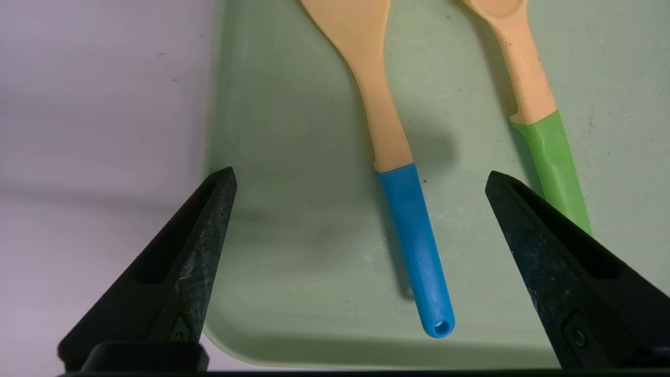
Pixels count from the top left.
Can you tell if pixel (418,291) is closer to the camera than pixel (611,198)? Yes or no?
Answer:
Yes.
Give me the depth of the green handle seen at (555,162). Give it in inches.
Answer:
It's about 5.4 inches away.
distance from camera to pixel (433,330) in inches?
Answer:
About 5.5 inches.
